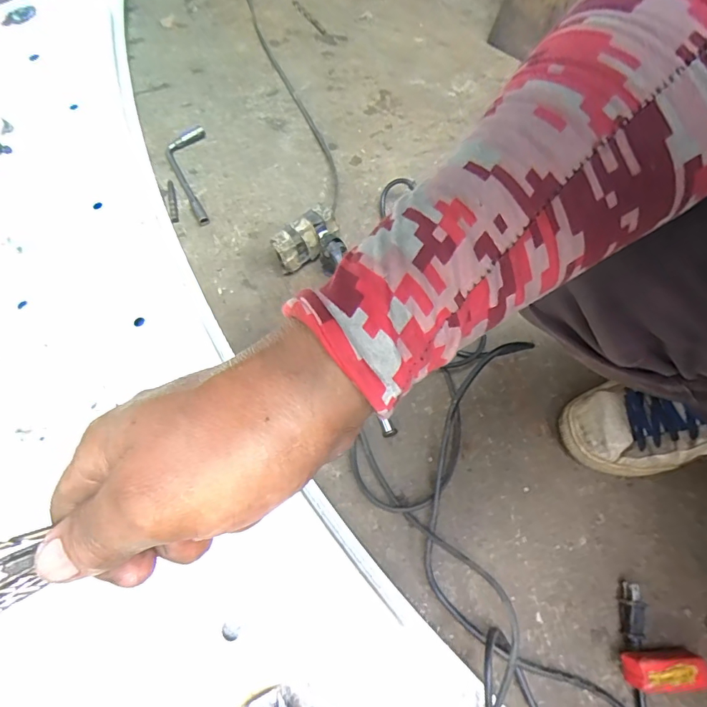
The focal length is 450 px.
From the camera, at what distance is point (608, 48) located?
0.151 m

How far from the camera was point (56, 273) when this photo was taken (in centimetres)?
58.3

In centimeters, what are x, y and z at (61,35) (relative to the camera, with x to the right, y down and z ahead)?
(-54.0, -58.8, 82.6)

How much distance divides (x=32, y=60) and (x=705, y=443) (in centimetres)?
116.6

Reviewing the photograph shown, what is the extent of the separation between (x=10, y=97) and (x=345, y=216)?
0.642 m

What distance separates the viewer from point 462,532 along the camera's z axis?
18.64 inches

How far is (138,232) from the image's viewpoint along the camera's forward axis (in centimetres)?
62.5

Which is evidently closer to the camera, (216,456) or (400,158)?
(216,456)

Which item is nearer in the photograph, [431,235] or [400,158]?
[431,235]

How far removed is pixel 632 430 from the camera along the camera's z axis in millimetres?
472

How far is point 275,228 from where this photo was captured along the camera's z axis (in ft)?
2.095

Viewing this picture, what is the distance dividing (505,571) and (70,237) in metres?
0.679

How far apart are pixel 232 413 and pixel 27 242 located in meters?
0.683

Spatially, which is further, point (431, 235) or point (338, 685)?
point (338, 685)

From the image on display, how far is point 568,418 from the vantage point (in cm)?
49.1

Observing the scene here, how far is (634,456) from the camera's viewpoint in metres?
0.468

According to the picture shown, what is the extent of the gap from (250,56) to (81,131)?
1.028 feet

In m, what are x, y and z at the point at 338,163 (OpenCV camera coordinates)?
(-0.024, -0.292, 0.686)

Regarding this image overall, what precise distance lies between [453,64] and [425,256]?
78.8cm

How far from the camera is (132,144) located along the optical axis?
71.8 cm

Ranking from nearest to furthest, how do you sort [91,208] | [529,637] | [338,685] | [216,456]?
[216,456] < [338,685] < [529,637] < [91,208]

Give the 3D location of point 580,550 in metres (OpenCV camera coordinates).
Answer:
(0.237, 0.206, 0.466)

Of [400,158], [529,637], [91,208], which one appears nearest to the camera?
[529,637]
